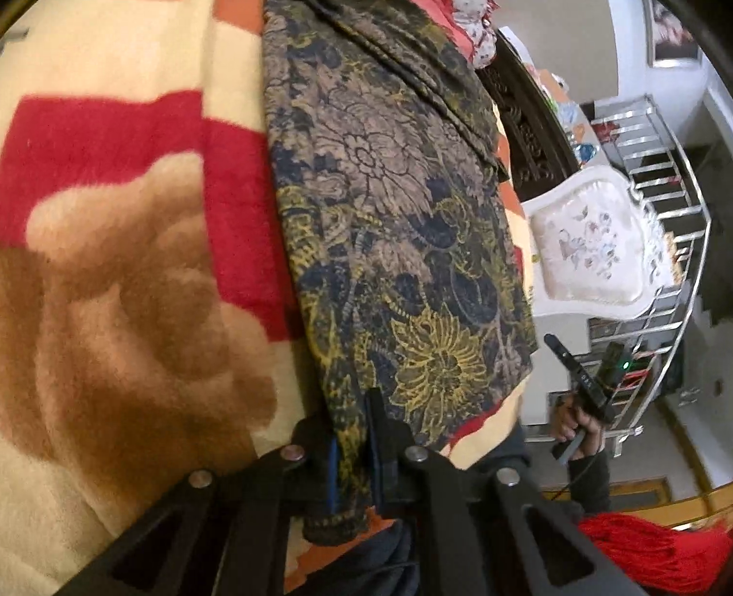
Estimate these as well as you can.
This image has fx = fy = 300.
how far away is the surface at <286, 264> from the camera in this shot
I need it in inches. around 4.4 inches
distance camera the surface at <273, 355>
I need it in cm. around 10.0 centimetres
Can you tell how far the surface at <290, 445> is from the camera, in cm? around 7.8 centimetres
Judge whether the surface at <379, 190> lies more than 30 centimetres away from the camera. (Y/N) N
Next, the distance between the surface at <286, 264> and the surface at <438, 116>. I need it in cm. around 29.4 centimetres
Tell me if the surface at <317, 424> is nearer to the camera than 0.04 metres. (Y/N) N
